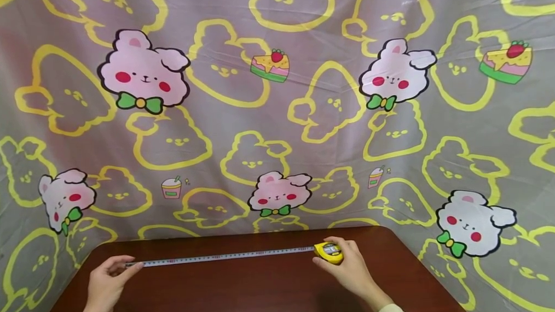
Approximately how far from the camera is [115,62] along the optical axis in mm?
545

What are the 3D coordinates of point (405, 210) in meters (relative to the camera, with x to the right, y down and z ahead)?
(0.406, 0.194, 0.850)

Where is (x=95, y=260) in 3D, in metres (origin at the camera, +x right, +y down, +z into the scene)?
(-0.546, 0.350, 0.713)

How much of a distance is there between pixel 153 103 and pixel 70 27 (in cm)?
21.2

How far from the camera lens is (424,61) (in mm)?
700

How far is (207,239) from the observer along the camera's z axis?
0.850 meters

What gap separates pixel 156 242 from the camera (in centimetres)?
80.2

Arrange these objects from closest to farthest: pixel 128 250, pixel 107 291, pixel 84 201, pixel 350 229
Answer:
pixel 107 291 → pixel 84 201 → pixel 128 250 → pixel 350 229

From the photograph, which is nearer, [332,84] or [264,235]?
[332,84]

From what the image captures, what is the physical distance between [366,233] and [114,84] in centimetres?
91.6

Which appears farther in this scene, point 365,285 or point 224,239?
point 224,239

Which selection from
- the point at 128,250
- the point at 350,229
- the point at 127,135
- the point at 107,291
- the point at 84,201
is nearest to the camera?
the point at 107,291

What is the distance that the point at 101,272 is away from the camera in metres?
0.485

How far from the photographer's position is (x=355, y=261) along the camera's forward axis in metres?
0.535

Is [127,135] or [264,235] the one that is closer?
[127,135]

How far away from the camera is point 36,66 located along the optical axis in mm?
529

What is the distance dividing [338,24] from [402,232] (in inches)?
28.34

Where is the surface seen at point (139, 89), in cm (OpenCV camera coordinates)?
(-31.9, -17.1, 58.2)

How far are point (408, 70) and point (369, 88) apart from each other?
12.2 centimetres

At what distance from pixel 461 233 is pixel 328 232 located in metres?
0.394

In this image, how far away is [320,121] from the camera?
2.237 feet

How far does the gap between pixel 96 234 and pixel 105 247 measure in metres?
0.057

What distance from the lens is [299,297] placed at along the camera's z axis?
62.8cm
